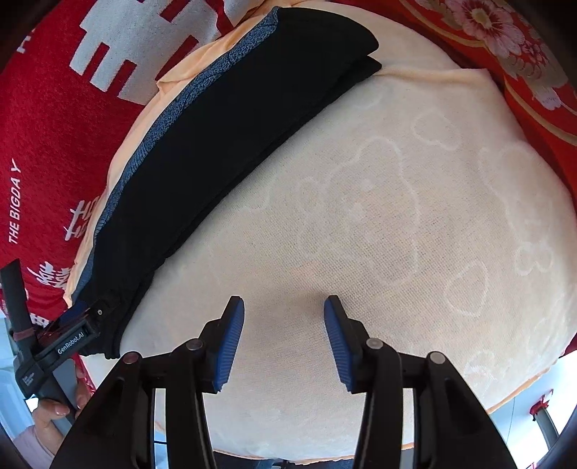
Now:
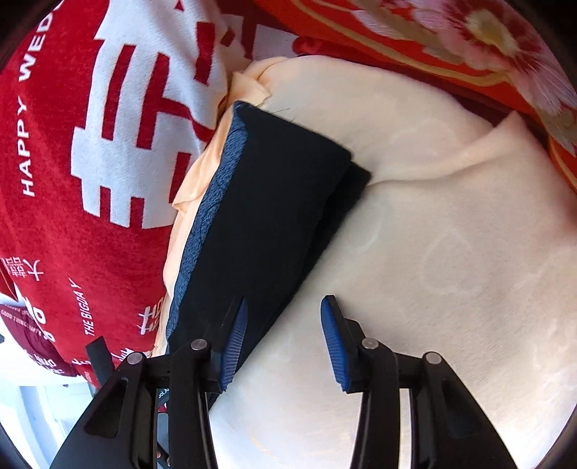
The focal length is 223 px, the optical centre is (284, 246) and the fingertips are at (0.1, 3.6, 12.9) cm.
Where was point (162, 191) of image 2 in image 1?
[156, 64]
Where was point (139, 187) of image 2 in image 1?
[138, 52]
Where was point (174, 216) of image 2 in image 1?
[152, 96]
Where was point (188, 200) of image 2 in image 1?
[175, 80]
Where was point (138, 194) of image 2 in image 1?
[133, 58]
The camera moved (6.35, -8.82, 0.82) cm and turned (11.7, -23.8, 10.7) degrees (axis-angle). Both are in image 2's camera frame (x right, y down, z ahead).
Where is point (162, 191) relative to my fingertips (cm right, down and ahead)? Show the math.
Same point in image 1: (156, 64)
Lens distortion: too large to triangulate
Estimated depth ~ 26.8 cm
Right of the camera ~ -16.8 cm
Down from the camera ~ -7.7 cm
From the fingertips = (right, down, depth) - fingertips = (-16.8, -7.7, 26.8) - (0.1, 3.6, 12.9) = (-16.9, -11.3, 13.9) cm
If I closed now, would that point be between the fingertips? no
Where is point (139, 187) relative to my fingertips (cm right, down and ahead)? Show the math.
Same point in image 1: (138, 52)
Lens distortion: too large to triangulate
Estimated depth ~ 24.6 cm
Right of the camera ~ -19.5 cm
Down from the camera ~ -7.9 cm
From the fingertips = (right, down, depth) - fingertips = (-19.5, -7.9, 24.6) - (0.1, 3.6, 12.9) = (-19.6, -11.5, 11.7) cm
If I closed now, would that point be between the fingertips? no
